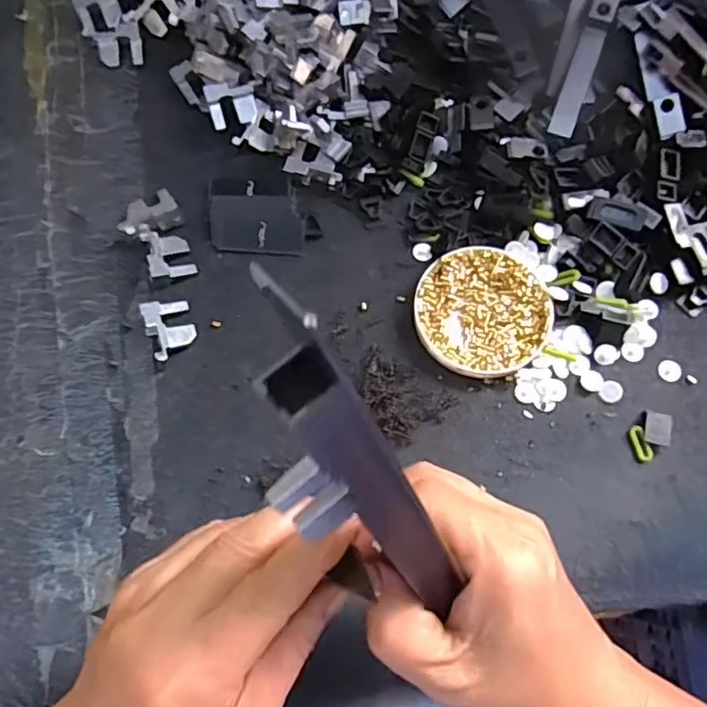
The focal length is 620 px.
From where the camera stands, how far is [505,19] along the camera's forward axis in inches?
14.88

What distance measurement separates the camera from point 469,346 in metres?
0.351

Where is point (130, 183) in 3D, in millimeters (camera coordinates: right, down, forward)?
(-140, -106, 390)

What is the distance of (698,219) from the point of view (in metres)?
0.361

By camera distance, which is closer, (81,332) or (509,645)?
(509,645)

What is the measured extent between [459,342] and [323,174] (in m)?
0.134

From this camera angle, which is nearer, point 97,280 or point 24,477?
point 24,477

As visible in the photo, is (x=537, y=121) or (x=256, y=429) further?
(x=537, y=121)

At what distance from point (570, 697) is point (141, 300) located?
0.288m

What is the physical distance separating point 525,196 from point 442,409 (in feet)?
0.439

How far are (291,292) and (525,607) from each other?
22.1cm

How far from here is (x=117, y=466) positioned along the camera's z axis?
32.8cm

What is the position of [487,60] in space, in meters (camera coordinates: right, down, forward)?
(0.087, -0.190, 0.402)

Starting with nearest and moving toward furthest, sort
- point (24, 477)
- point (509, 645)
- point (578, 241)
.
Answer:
1. point (509, 645)
2. point (24, 477)
3. point (578, 241)

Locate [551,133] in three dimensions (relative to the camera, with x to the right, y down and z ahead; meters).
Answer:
(0.119, -0.132, 0.374)

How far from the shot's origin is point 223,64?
0.392 m

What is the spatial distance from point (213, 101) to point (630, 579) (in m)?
0.359

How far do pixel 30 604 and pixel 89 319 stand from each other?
0.499 ft

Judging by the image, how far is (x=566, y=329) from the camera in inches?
14.03

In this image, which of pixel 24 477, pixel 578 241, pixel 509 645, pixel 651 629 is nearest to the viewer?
pixel 509 645

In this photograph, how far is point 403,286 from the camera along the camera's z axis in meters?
0.367

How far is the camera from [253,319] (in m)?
0.360

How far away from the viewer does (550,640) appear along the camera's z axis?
204 millimetres
